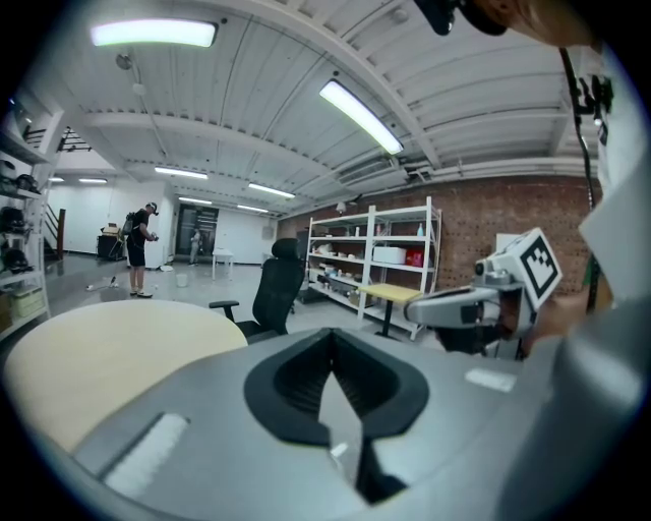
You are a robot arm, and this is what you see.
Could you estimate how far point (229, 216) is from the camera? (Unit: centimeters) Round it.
Roughly 546 centimeters from the viewpoint.
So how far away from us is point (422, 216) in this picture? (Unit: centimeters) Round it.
Depth: 210 centimeters.
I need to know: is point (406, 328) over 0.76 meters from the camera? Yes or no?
Yes.
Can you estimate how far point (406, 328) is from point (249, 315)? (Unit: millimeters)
Looks like 2327 millimeters.
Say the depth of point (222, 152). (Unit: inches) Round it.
About 90 inches from the camera.
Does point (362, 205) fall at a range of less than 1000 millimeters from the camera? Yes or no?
No.
